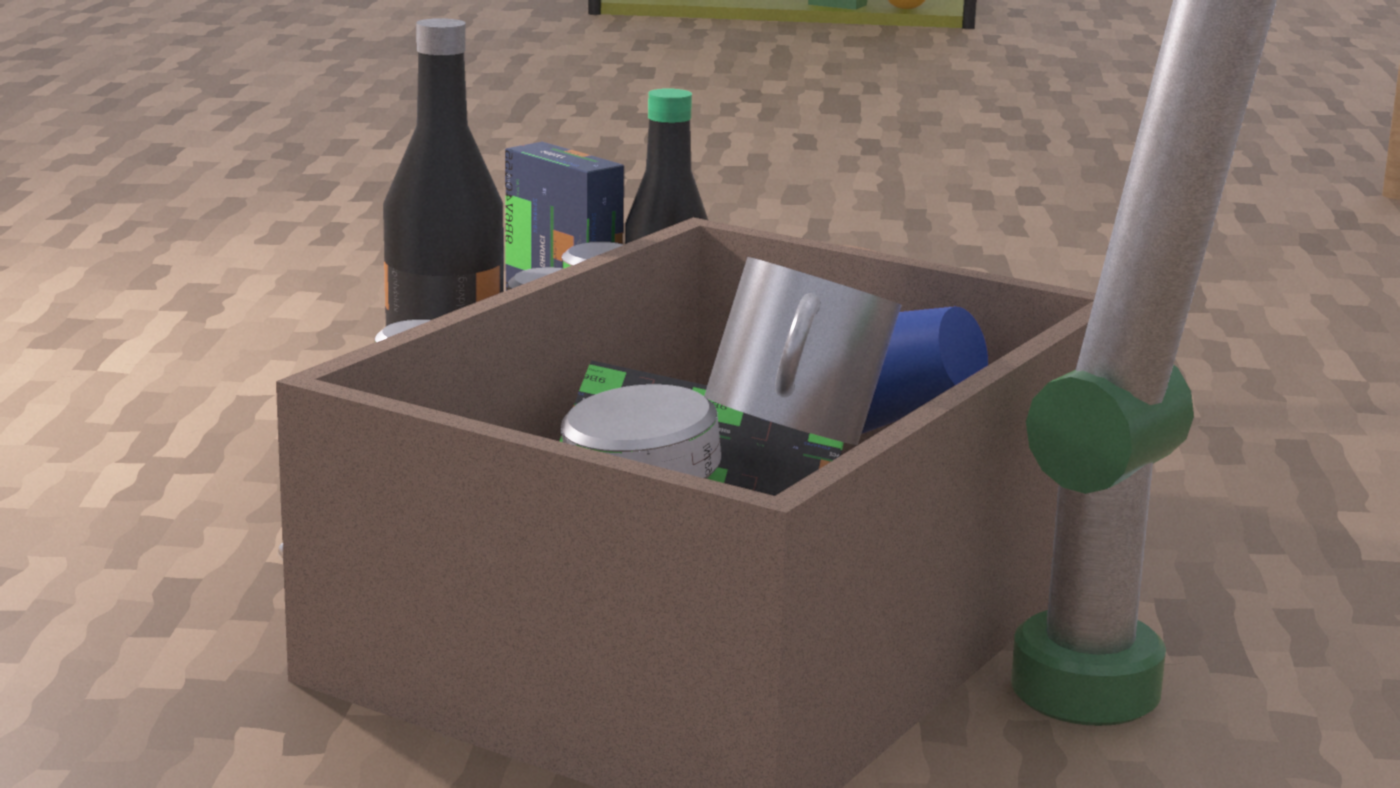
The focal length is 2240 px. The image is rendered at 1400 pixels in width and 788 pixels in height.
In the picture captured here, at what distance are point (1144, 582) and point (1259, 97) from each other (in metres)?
1.49

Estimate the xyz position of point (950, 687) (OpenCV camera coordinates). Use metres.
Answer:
(0.134, 0.157, 1.201)

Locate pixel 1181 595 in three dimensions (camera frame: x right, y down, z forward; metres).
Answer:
(0.286, 0.120, 1.331)

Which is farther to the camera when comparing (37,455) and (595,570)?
(37,455)

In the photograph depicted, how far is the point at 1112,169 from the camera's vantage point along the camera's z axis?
7.672 ft

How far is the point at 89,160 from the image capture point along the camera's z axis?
2.27 meters

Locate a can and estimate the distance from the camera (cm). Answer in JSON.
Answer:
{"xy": [649, 427], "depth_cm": 119.2}

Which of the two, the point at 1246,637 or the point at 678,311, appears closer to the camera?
the point at 1246,637

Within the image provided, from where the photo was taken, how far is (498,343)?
1.28 m

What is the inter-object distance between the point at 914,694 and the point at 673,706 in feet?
0.53

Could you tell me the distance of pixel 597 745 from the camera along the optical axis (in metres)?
1.09

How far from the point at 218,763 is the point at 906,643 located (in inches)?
13.77

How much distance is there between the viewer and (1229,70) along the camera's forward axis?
1048 millimetres

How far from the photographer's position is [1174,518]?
1.44 m

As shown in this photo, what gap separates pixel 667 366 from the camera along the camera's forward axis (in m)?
1.45

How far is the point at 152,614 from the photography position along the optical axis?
127.1 cm

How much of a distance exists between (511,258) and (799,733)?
65.7cm

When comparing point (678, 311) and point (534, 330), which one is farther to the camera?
point (678, 311)
